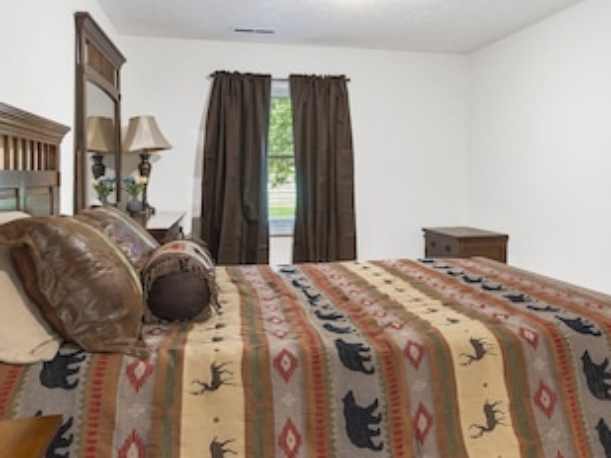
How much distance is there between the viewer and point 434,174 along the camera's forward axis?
5.24 m

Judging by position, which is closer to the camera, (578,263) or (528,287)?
(528,287)

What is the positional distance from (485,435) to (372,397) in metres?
0.34

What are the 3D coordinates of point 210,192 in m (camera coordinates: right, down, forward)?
(-0.78, -0.33, 4.93)

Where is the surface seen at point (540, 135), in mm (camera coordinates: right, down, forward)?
(1774, -704, 3968)

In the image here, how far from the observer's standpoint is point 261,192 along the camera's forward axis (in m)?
4.95

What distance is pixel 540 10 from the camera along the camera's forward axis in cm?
367

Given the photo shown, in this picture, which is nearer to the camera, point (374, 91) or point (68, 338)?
point (68, 338)

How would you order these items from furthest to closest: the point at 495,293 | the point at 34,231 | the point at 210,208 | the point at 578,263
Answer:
the point at 210,208 → the point at 578,263 → the point at 495,293 → the point at 34,231

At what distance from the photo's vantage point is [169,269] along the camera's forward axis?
1.82m

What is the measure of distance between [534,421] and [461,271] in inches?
43.4

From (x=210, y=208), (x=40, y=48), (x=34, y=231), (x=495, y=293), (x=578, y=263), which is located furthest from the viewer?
(x=210, y=208)

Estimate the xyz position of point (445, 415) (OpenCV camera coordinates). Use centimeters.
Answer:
(40, 52, 156)

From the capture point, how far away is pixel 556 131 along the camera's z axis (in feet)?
12.4

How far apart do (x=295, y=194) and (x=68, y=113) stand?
7.62 ft

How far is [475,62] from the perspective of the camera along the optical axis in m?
4.99

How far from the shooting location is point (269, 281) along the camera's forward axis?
253 centimetres

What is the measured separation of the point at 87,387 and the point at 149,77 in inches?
149

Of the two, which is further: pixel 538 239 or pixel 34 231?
pixel 538 239

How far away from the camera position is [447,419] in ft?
5.12

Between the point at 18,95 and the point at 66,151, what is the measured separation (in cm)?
72

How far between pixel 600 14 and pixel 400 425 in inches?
119

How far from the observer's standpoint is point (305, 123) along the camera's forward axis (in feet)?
16.2
